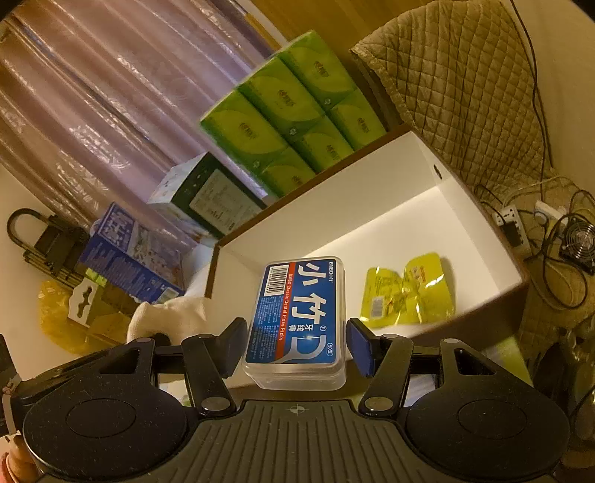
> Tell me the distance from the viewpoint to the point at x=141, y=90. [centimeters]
106.0 cm
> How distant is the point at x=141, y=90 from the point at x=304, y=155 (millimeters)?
1214 mm
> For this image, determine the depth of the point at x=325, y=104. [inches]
16.1 in
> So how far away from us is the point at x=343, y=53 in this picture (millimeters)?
428 mm
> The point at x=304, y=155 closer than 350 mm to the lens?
no
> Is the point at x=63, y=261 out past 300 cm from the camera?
no
